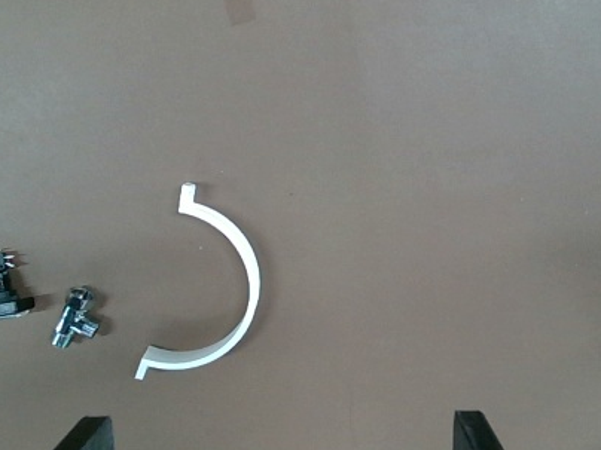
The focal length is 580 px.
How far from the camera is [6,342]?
1.898 ft

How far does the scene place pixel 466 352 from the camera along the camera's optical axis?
0.564 m

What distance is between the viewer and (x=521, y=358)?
563 mm

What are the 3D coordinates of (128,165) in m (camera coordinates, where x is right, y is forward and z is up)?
(-0.159, 0.541, 0.056)

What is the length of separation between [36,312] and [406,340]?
0.362 metres

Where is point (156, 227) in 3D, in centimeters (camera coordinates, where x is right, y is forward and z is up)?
(-13.5, 55.2, -0.3)

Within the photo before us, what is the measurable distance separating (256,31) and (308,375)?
1.085ft

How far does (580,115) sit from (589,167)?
0.162ft

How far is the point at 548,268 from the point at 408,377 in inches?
6.82

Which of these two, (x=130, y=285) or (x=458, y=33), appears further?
(x=130, y=285)

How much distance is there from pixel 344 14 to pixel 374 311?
0.914 ft

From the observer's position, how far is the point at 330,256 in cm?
55.0

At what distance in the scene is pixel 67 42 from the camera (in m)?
0.522

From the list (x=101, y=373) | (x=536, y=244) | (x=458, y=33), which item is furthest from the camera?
(x=101, y=373)

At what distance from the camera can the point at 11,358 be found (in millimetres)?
582

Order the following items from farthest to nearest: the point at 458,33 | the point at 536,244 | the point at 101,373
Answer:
the point at 101,373
the point at 536,244
the point at 458,33

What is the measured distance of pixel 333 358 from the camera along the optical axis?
57.0 cm

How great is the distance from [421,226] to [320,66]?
17.6cm

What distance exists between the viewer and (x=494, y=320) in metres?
0.556

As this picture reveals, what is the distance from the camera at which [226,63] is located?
20.47 inches

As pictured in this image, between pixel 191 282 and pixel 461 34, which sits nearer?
pixel 461 34

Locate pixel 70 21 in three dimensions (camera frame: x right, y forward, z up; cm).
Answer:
(-20.6, 51.8, 18.3)

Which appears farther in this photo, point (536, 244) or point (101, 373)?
point (101, 373)
